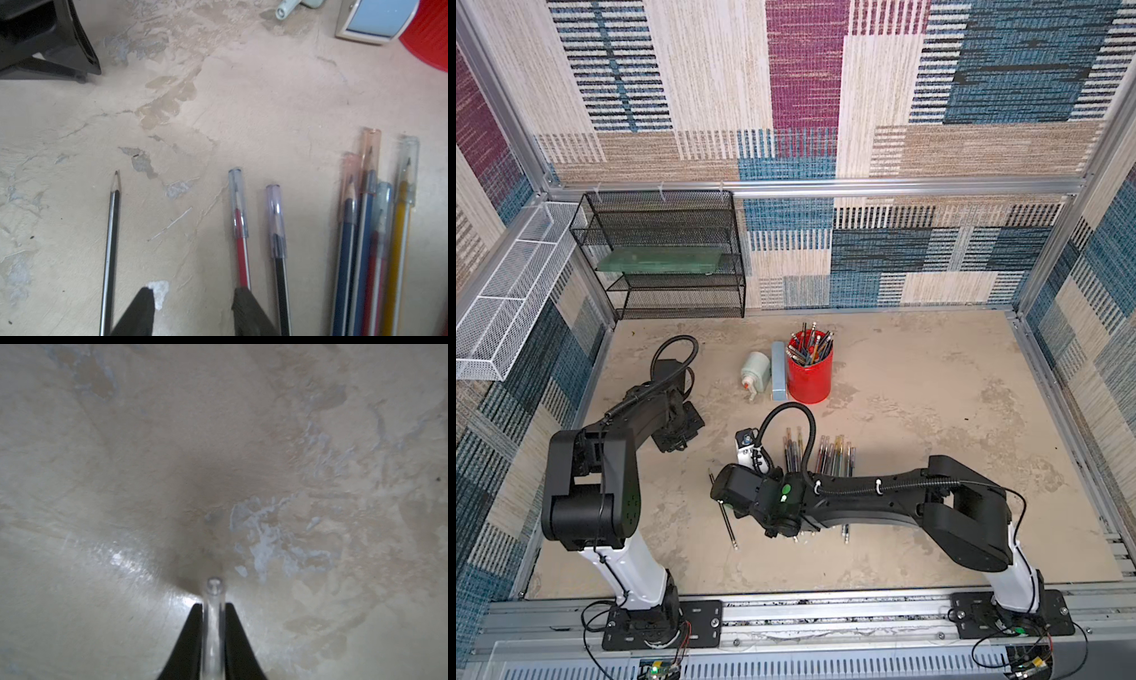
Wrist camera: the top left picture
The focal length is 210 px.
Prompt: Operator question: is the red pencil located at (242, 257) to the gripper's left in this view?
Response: no

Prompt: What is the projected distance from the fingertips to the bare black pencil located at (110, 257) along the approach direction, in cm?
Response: 5.6 cm

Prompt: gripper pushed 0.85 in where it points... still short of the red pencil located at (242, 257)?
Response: yes

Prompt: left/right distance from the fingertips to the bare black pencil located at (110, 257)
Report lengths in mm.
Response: 63 mm left

